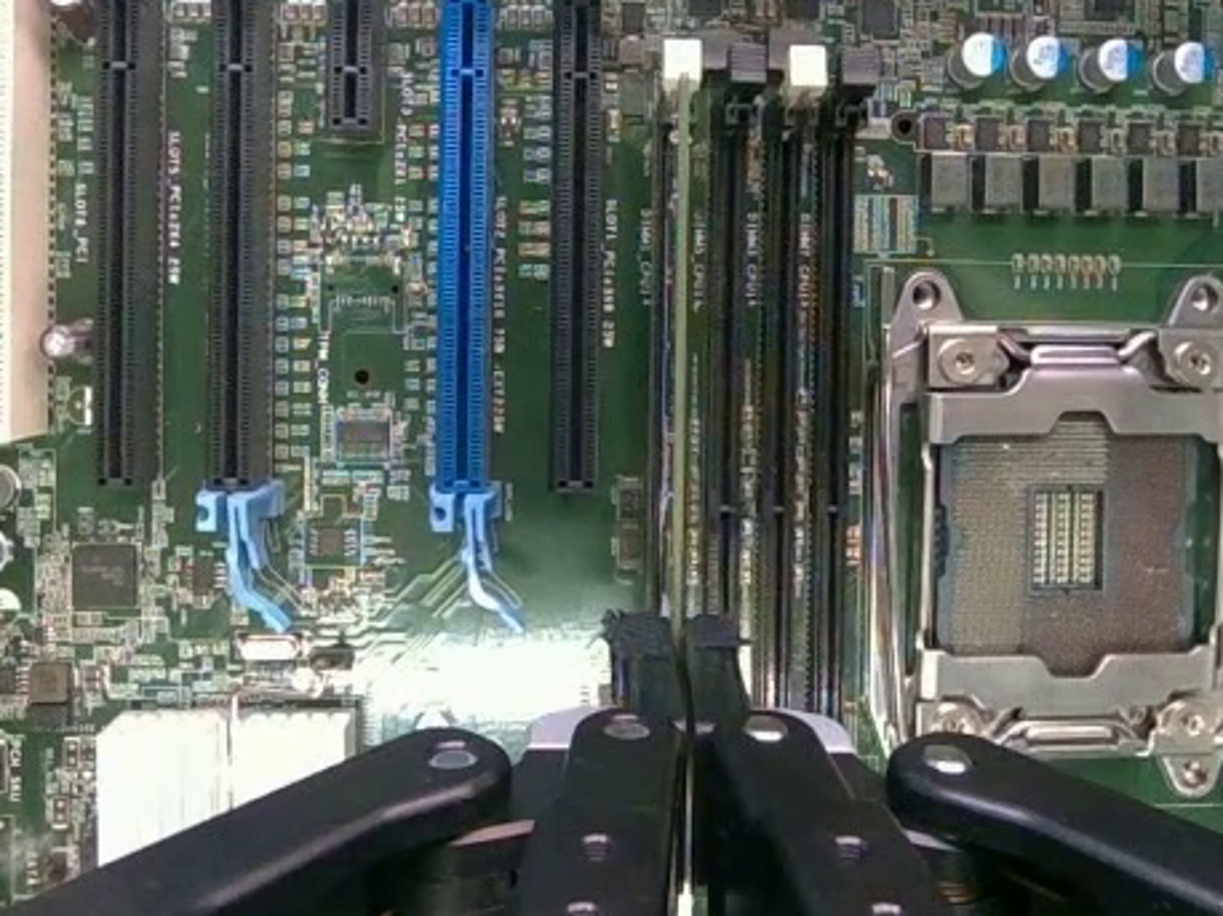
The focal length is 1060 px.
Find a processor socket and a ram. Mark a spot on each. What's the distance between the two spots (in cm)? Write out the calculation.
Processor socket: pixel (1066, 532), depth ≈ 20.3 cm
Ram: pixel (679, 361), depth ≈ 19.3 cm
Difference across the image ≈ 8.3 cm
Depth difference = 20.3 - 19.3 = 1.0 cm
Straight-line distance = √(difference across the image² + depth difference²) = √(8.3² + 1.0²) = 8.4 cm
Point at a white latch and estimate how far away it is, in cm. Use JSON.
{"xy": [684, 65], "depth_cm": 18.2}
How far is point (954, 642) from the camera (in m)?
0.202
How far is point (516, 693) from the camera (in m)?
0.200
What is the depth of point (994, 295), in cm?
20.4
